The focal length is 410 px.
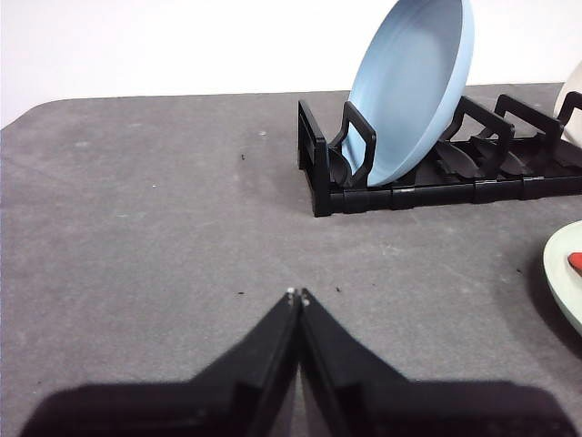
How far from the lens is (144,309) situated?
29.1 cm

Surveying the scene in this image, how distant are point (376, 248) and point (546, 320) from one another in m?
0.131

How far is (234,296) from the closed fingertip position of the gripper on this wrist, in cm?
17.9

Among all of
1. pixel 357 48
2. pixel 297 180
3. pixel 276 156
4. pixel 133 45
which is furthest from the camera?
pixel 357 48

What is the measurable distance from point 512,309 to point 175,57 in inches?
24.62

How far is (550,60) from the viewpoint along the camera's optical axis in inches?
31.23

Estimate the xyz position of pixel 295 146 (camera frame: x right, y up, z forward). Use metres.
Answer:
(-0.004, 0.095, 0.538)

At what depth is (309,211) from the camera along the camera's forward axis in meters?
0.403

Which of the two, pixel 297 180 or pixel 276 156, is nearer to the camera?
pixel 297 180

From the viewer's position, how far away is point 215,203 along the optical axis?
413 mm

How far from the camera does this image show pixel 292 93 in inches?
28.76

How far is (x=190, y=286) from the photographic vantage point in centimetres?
31.1

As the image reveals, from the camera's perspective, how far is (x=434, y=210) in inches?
15.88

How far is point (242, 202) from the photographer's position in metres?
0.415

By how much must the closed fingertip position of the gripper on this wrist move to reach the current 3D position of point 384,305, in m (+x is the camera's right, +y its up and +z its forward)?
(0.062, -0.035, 0.163)

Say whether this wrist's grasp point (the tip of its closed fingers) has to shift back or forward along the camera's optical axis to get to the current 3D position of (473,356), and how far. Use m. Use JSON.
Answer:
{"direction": "forward", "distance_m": 0.126}

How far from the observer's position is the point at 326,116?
24.77 inches

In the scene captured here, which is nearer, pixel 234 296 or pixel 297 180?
pixel 234 296

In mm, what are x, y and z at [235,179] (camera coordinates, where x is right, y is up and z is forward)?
(-69, 44, 457)

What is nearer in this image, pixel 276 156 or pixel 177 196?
pixel 177 196

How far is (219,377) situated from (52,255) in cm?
32.1

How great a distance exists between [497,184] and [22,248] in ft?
1.435

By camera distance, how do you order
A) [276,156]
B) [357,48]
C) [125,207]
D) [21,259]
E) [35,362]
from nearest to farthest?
[35,362] → [21,259] → [125,207] → [276,156] → [357,48]

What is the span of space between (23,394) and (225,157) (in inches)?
12.88

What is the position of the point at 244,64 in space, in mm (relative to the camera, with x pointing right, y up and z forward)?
(-92, 265, 708)

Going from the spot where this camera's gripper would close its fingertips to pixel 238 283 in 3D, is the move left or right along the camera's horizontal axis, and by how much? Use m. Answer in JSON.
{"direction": "left", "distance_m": 0.045}

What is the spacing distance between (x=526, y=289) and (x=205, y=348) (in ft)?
0.778
